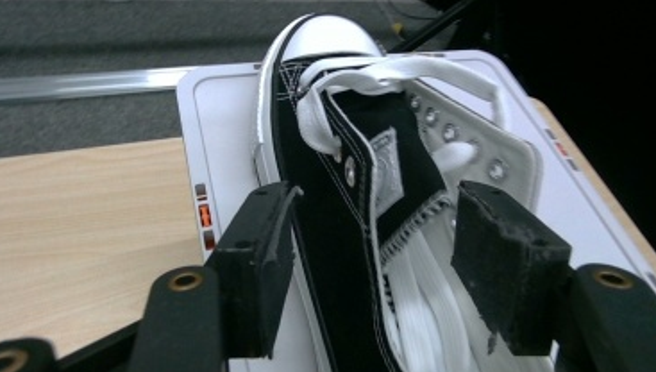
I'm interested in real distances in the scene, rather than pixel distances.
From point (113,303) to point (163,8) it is 145.2 cm.
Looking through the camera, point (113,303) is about 32.0 cm away.
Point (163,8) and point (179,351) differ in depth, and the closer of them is point (179,351).
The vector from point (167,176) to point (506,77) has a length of 32.0 cm.
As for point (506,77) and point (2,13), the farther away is point (2,13).
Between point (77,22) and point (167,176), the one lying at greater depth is point (77,22).
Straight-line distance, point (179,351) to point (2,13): 172.0 cm.
